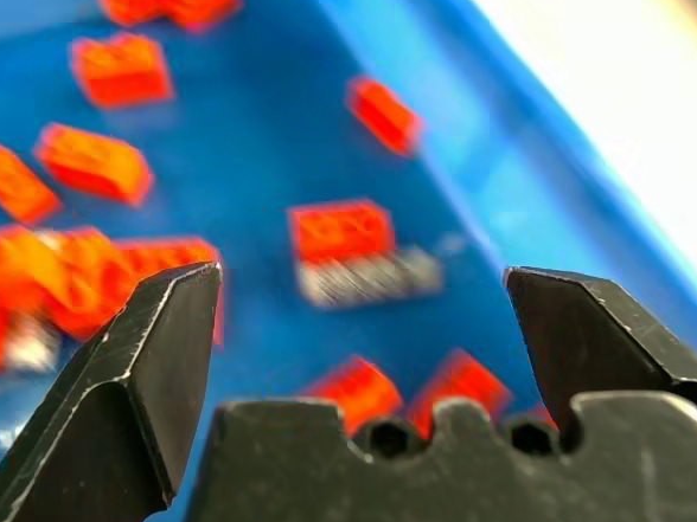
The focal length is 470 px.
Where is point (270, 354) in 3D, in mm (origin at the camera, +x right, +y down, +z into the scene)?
(-27, 32, 159)

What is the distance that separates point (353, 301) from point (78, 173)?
0.112 meters

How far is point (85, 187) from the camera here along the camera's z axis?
17.6cm

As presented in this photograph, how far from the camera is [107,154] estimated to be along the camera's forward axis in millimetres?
169

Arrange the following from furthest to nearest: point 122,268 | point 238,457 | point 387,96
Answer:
point 387,96, point 122,268, point 238,457

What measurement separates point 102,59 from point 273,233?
0.103m

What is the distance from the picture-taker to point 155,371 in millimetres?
65

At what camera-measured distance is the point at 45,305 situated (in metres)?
0.141

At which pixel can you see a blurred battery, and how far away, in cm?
(371,277), 17.3 cm

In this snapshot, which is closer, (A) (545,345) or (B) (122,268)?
(A) (545,345)

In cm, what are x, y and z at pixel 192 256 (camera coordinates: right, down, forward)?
(-5.4, -0.2, 16.1)

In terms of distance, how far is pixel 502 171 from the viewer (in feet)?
0.648

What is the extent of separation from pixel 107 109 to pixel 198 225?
75 millimetres

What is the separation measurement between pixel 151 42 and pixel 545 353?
222 millimetres

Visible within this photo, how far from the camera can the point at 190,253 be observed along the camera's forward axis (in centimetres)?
16.1

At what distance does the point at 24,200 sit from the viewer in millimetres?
167

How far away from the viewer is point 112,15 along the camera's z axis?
0.221 meters

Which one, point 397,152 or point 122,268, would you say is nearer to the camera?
point 122,268
